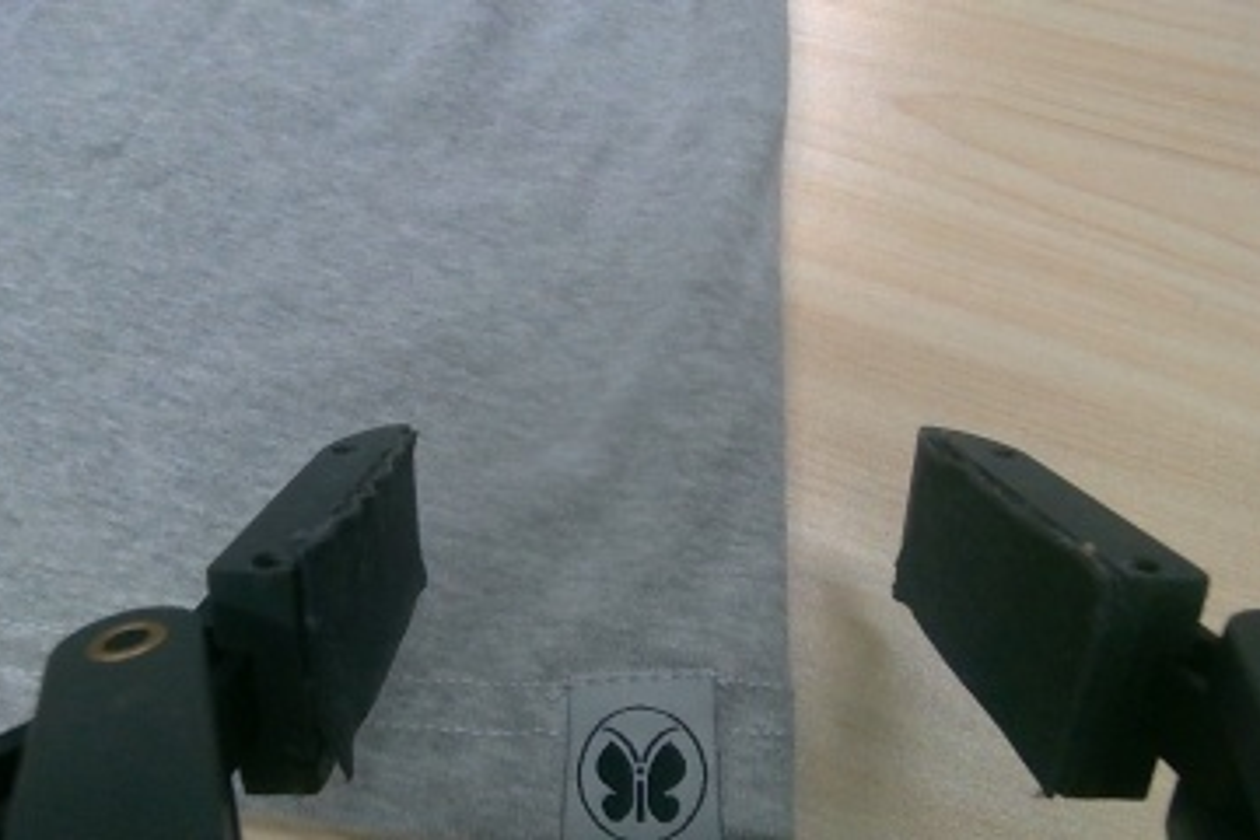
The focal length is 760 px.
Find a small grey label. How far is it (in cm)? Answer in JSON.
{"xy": [638, 750], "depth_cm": 11.0}
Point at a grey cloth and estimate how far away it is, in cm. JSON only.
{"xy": [253, 225], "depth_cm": 15.8}
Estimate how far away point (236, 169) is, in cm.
16.6
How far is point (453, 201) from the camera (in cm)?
16.1
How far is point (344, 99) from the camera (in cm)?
17.6
